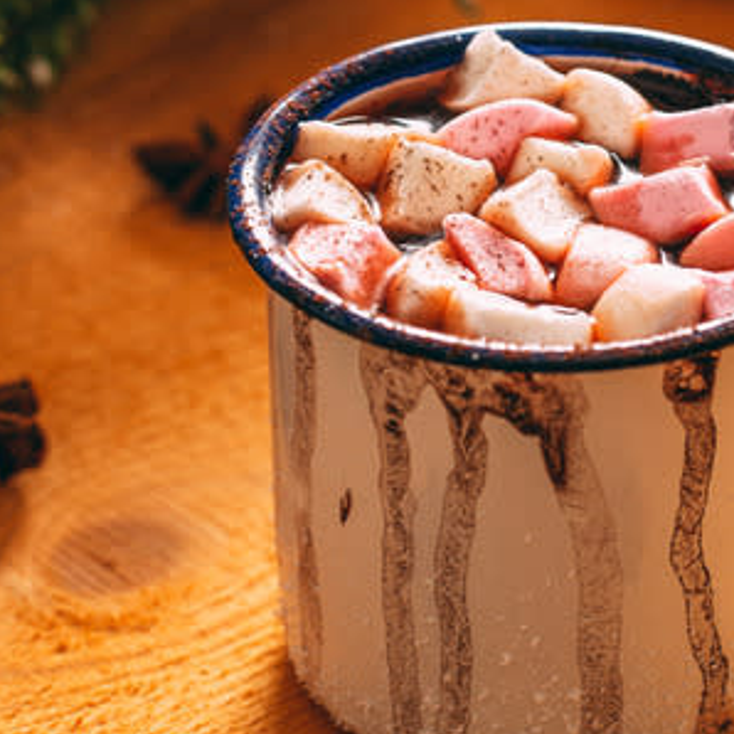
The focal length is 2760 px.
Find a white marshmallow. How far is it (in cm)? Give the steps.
Position in the image: (649, 301)
Edges: (594, 321), (705, 284)
Apparent size = sqrt((705 - 594)^2 + (321 - 284)^2) = 117 px
Actual size: about 1.5 cm
Depth = focal length * actual size / apparent size = 2760 * 1.5 / 117 = 35.4 cm
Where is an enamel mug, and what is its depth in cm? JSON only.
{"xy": [592, 474], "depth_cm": 34.5}
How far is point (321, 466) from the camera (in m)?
0.36
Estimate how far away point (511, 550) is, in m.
0.35
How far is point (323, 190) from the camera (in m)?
0.37
